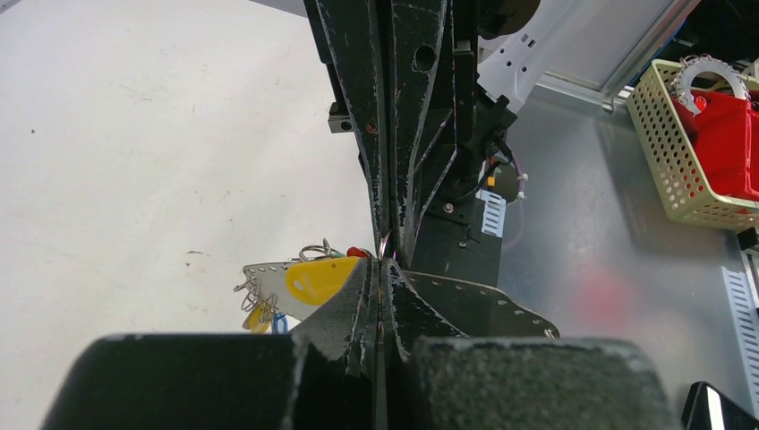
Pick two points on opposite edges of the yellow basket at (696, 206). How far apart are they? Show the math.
Physical size ≈ 28.6 cm
Opposite edges: (639, 80), (723, 228)
Size in the image = √((723 - 639)² + (228 - 80)²) = 170 px
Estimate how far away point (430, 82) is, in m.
0.147
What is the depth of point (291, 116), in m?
0.577
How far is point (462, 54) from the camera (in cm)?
17.1
